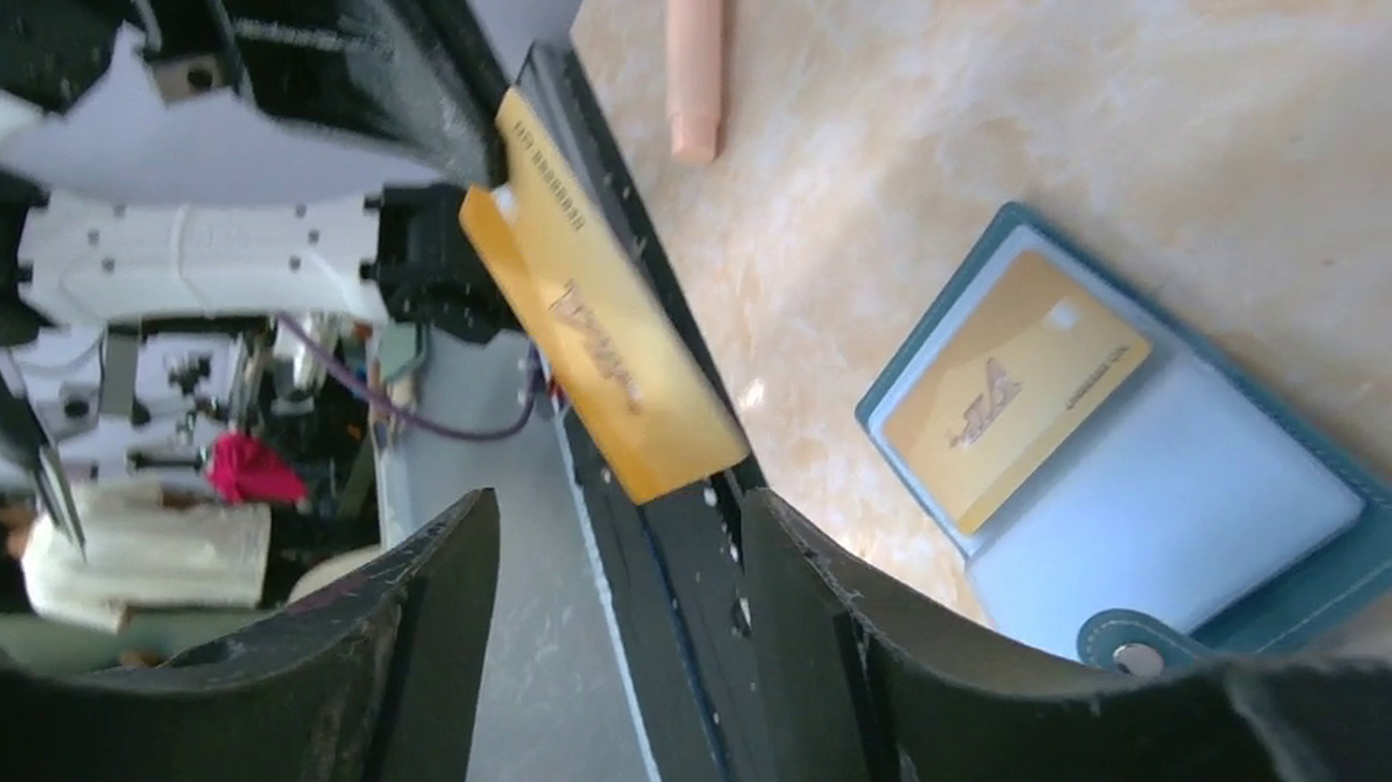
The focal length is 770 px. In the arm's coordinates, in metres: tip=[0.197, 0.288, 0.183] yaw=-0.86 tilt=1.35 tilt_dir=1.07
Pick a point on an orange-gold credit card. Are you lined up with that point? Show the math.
Orange-gold credit card: at (658, 419)
Where the gripper would land if lowered straight down: (1055, 543)
Offset right in the picture: about -0.004 m
Offset up in the picture: about 0.020 m
Picture right, in the arm's axes = (cos(yaw), sin(yaw)) = (cos(-0.86), sin(-0.86)) = (0.652, -0.758)
Picture up, in the arm's axes = (-sin(yaw), cos(yaw)) = (0.758, 0.652)
Move = offset right * picture right + offset up * picture up = -0.004 * (0.652, -0.758) + 0.020 * (0.758, 0.652) = (0.013, 0.016) m
Goal = tip + move = (0.197, 0.288) + (0.013, 0.016) = (0.210, 0.304) m
Length of the move = sqrt(0.013^2 + 0.016^2) = 0.021 m
Lined up (within 0.02 m)? 0.021 >= 0.02, so no
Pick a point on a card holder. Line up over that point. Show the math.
Card holder: at (1196, 516)
Where the gripper would land if lowered straight down: (1055, 543)
Offset right in the picture: about 0.040 m
Offset up in the picture: about 0.004 m
Picture right, in the arm's axes = (cos(yaw), sin(yaw)) = (cos(-0.86), sin(-0.86)) = (0.652, -0.758)
Picture up, in the arm's axes = (-sin(yaw), cos(yaw)) = (0.758, 0.652)
Move = offset right * picture right + offset up * picture up = 0.040 * (0.652, -0.758) + 0.004 * (0.758, 0.652) = (0.029, -0.028) m
Goal = tip + move = (0.197, 0.288) + (0.029, -0.028) = (0.226, 0.260) m
Length of the move = sqrt(0.029^2 + (-0.028)^2) = 0.040 m
Already lined up (within 0.02 m)? 0.040 >= 0.02, so no
